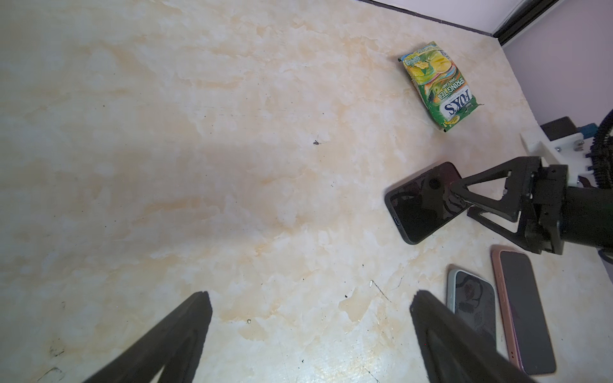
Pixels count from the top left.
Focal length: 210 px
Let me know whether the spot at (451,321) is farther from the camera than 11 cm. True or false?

false

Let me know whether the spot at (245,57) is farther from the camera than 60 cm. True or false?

false

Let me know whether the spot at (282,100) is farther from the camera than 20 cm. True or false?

true

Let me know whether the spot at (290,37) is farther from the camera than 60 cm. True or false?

false

